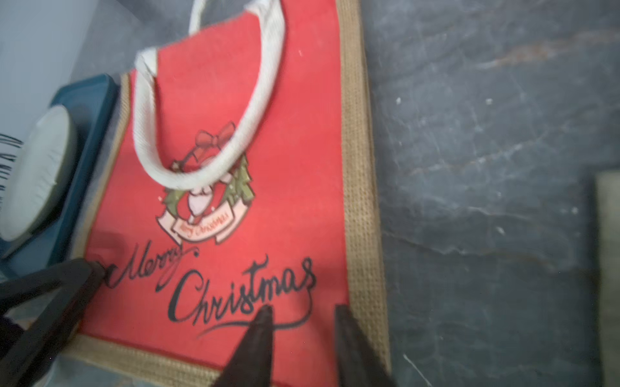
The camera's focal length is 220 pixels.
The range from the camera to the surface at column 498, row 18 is 12.7 centimeters.
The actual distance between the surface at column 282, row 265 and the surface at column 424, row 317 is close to 7.9 centimeters.
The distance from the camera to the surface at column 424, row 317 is 11.1 centimeters.
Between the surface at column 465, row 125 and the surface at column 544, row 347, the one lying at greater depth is the surface at column 465, row 125.
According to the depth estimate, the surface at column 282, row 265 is 12.6 centimeters from the camera.
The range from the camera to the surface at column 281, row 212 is 13.4 centimeters.
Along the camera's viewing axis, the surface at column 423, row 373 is 10.6 centimeters out.
